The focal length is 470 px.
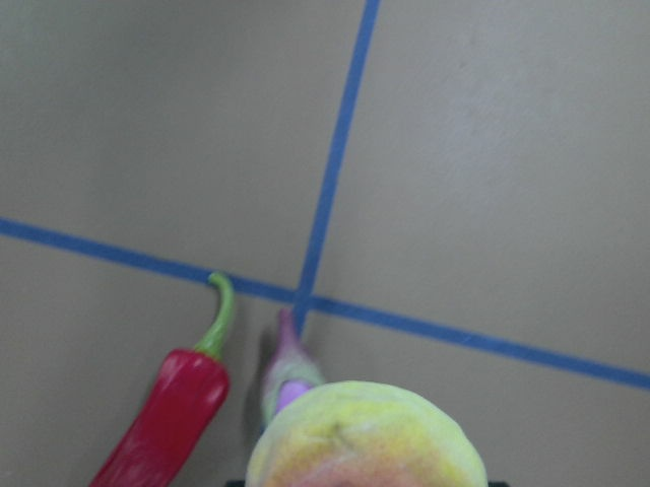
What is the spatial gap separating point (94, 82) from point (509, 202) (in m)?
0.303

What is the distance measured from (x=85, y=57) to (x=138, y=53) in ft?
0.122

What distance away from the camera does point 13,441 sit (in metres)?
0.284

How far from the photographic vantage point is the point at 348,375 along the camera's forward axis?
11.79 inches

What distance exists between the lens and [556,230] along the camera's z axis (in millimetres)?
323

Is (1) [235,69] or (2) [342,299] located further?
(1) [235,69]

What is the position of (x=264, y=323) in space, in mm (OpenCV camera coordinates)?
(-39, 53, 303)

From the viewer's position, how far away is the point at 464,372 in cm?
30.3

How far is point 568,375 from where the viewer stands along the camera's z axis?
305mm

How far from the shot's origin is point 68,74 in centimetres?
33.1

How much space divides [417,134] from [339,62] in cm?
7.8

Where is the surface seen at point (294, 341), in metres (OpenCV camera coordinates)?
(-0.020, 0.063, 0.298)

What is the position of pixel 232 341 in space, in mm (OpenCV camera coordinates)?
(-60, 64, 300)

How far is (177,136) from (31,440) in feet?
0.699

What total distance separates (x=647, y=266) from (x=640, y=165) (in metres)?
0.073

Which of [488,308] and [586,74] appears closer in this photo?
[488,308]

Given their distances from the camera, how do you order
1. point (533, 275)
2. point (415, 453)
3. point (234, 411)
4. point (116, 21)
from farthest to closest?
point (116, 21) → point (533, 275) → point (234, 411) → point (415, 453)

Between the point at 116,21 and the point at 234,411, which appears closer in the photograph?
the point at 234,411

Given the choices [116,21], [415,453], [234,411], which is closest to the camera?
[415,453]

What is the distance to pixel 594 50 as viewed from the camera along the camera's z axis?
35.1 cm

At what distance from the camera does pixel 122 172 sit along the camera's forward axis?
318 mm

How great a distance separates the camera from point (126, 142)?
32.2 centimetres

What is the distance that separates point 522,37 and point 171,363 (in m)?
0.336
